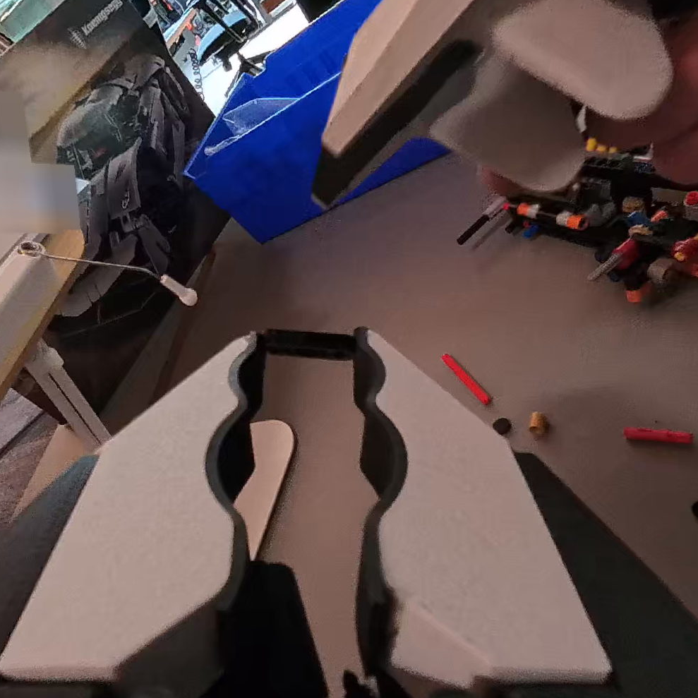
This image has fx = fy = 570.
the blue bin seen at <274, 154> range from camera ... 0.508 metres
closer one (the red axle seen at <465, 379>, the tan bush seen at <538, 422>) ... The tan bush
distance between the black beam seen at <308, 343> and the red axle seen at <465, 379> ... 0.189 metres
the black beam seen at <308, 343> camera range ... 0.135 metres
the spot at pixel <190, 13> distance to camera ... 3.691 metres
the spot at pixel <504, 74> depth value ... 0.169 metres
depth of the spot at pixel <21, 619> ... 0.062 metres
